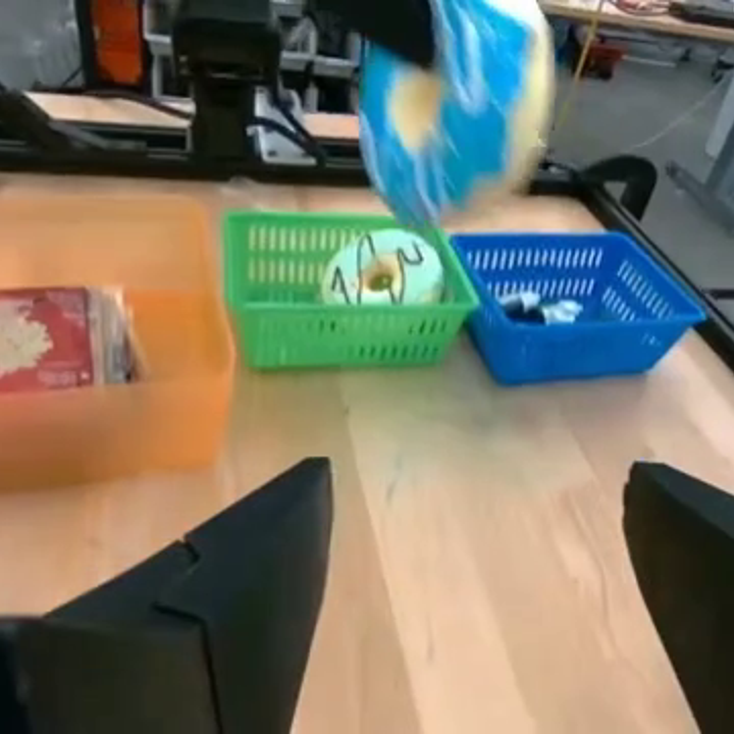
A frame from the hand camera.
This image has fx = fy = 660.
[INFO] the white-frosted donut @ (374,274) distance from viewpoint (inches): 17.0
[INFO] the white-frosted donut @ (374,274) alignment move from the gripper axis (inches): left: 1.4 and down: 1.5
